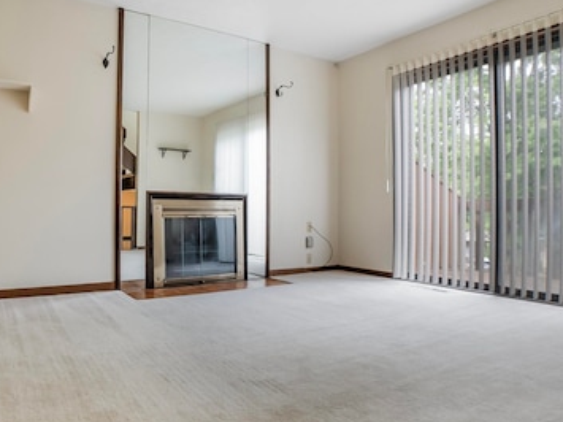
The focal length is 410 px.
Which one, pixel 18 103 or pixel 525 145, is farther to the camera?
pixel 525 145

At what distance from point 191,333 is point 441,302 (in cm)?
203

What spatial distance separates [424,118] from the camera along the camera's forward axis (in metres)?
4.25

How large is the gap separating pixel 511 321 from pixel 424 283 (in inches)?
53.3

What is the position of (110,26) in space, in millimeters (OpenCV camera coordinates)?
(-1446, -1556, 3220)

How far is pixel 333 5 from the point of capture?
3624mm

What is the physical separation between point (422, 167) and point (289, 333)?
2.56m

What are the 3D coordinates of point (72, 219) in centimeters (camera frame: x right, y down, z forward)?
(-169, 7, 302)

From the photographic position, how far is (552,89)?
11.3 ft

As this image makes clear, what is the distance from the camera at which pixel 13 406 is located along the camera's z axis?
1.19m

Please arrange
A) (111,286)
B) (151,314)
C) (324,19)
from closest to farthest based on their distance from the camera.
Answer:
(151,314)
(111,286)
(324,19)

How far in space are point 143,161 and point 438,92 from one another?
9.04 feet

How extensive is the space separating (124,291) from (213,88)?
7.04 ft

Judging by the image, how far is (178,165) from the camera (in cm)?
367

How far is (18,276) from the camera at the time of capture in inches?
108

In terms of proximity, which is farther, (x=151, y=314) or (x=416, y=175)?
(x=416, y=175)

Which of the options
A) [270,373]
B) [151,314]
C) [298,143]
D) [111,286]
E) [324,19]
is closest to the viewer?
[270,373]

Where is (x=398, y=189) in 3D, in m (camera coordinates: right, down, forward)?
(1.10, -0.21, 4.47)

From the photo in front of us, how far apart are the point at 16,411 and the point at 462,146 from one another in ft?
12.5

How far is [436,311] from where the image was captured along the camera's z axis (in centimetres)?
304

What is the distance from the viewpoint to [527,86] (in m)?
3.58

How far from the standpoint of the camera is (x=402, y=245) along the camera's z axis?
175 inches
